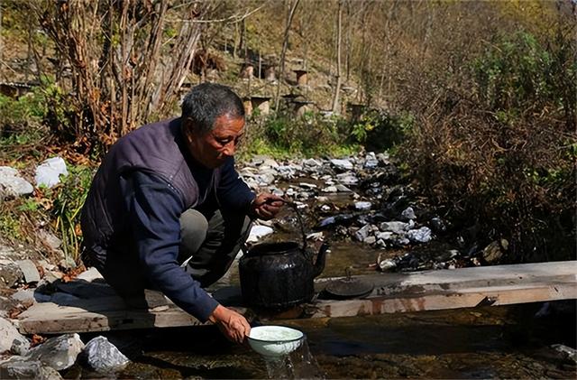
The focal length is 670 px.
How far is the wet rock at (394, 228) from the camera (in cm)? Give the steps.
Endpoints: (379, 227), (410, 227)
Actual size ≈ 28.4 cm
Size in pixels = 410 - 379 = 31 px
Depth = focal length × actual size / size in pixels = 670 × 28.4 / 31 = 613.8 cm
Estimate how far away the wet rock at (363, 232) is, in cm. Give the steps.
Endpoints: (369, 224), (357, 239)
Actual size ≈ 18.0 cm
Size in pixels = √((369 - 357)² + (239 - 224)²) = 19 px
Depth = focal length × actual size / size in pixels = 670 × 18.0 / 19 = 634.7 cm
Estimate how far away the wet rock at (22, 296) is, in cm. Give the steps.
Endpoints: (10, 296), (34, 296)
Actual size ≈ 13.4 cm
Size in pixels = 34 - 10 = 24 px
Depth = focal length × actual size / size in pixels = 670 × 13.4 / 24 = 374.1 cm
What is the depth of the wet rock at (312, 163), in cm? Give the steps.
Endpoints: (302, 162), (322, 162)
Actual size ≈ 30.9 cm
Size in pixels = 322 - 302 = 20 px
Depth = focal length × actual size / size in pixels = 670 × 30.9 / 20 = 1035.2 cm
